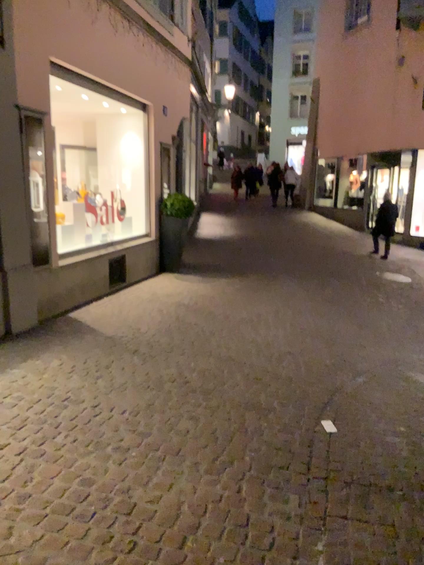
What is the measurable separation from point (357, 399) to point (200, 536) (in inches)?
81.7

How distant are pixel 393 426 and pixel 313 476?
0.99 metres

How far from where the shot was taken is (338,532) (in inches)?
81.1

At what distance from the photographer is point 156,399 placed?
3281mm

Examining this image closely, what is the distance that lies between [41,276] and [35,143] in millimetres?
1268

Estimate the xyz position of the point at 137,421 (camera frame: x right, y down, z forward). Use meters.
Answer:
(-0.46, 0.90, 2.92)

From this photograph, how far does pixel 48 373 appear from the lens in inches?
139

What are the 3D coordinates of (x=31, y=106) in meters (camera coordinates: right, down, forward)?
(-1.69, -1.60, 4.44)

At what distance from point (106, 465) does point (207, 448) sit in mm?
582

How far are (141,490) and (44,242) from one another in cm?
311

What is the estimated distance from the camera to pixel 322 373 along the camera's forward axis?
4.25 meters

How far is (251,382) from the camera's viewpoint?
383cm

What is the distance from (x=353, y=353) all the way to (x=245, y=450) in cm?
263

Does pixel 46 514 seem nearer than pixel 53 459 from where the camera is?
Yes

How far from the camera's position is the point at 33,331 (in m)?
4.45

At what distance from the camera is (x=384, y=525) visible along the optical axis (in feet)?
6.91

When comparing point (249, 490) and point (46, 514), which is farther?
point (249, 490)

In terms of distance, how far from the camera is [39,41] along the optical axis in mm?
4598

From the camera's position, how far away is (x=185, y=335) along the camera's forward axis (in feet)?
16.0

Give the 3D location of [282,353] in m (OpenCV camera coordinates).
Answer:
(0.71, 0.76, 4.70)
